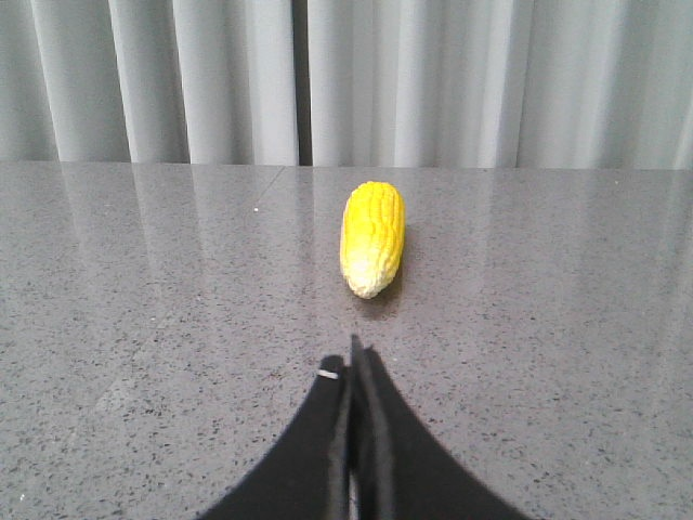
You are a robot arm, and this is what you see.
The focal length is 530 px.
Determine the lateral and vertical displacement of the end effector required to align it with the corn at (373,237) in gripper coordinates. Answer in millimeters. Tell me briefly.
Shift 16 millimeters right and 52 millimeters down.
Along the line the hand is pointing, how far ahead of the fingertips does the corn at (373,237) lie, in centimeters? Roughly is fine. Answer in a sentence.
The approach-axis offset between the TCP and the corn at (373,237) is 25 centimeters.
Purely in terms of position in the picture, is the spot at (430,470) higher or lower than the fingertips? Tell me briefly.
In the picture, the spot at (430,470) appears lower than the fingertips.
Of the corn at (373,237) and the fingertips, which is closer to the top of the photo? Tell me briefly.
The corn at (373,237) is nearer the top of the photo than the fingertips.
